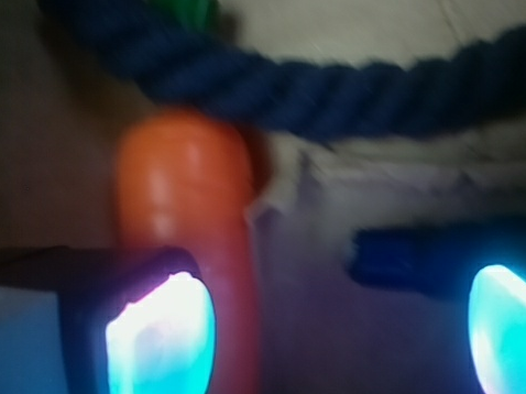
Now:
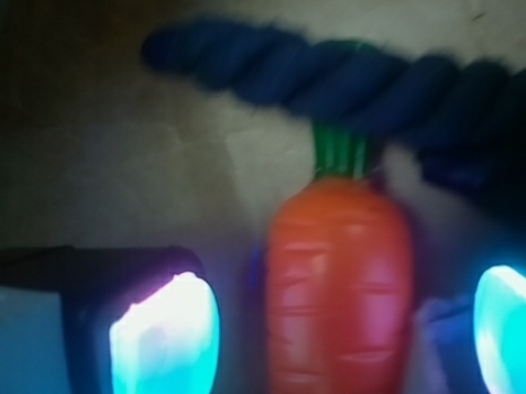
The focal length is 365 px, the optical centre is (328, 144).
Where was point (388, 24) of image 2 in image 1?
out of view
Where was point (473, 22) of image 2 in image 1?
out of view
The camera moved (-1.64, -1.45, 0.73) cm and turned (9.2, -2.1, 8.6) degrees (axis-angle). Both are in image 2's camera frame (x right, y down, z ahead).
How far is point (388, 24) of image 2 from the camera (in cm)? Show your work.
In image 1: out of view, so can't triangulate
Depth ≈ 11.3 cm
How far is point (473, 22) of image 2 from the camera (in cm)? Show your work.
In image 1: out of view, so can't triangulate
Depth ≈ 10.5 cm
